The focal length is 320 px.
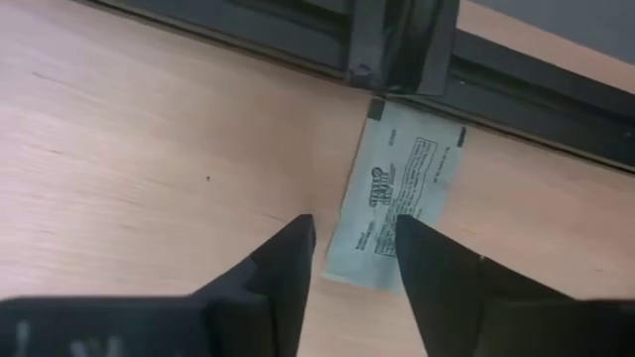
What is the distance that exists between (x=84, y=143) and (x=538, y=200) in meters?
0.14

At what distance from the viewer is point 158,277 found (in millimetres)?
91

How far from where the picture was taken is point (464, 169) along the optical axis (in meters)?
0.10

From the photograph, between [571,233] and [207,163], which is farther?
[571,233]

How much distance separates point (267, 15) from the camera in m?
0.07

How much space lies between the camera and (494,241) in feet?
0.35

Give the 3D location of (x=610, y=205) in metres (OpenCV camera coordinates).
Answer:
(0.103, 0.010, 0.112)

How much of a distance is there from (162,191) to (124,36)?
39mm

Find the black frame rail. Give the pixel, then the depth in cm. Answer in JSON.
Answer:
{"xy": [228, 45], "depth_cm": 7.9}

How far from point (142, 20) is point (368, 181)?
0.234ft

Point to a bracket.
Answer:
(402, 45)

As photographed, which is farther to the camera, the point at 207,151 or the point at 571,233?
the point at 571,233

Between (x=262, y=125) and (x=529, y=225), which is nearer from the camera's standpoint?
(x=262, y=125)

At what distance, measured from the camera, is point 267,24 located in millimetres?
73

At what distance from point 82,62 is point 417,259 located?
0.10 m

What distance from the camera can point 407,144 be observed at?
0.09 metres

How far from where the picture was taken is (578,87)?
0.300 ft

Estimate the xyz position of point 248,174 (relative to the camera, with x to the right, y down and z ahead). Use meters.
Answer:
(-0.019, -0.001, 0.088)

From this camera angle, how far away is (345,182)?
0.306ft
